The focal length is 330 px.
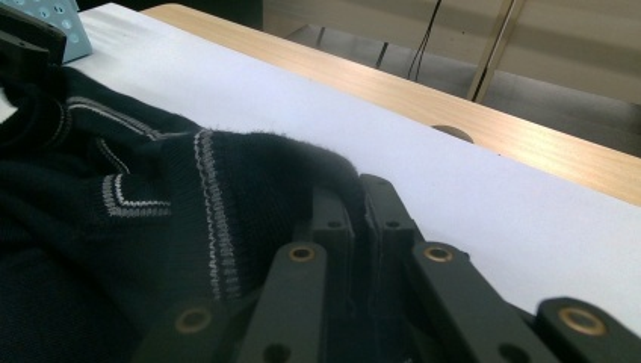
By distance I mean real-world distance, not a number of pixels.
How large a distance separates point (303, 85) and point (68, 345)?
11.33 inches

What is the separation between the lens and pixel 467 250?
211 millimetres

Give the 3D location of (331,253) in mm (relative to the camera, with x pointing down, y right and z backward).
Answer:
(18, 3, -81)

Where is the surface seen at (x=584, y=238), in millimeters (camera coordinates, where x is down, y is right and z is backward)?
(38, 179, -220)

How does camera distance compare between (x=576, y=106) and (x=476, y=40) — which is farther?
(x=576, y=106)

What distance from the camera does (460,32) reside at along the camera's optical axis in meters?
1.25

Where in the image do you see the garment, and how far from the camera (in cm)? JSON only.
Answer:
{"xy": [114, 227], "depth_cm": 15.4}

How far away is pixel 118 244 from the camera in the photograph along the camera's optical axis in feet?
0.49

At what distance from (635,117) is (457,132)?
5.729 ft

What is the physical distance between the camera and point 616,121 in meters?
1.45

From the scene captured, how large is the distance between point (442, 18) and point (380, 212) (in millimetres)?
1407

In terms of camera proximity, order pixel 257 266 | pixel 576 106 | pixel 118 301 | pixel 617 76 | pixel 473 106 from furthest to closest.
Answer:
pixel 576 106 → pixel 617 76 → pixel 473 106 → pixel 118 301 → pixel 257 266

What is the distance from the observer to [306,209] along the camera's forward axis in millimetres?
104

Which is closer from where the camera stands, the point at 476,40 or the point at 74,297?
the point at 74,297

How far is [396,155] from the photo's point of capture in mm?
276

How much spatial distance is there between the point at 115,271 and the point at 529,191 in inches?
10.82

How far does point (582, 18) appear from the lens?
1063mm

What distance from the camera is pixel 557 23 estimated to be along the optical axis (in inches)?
43.33
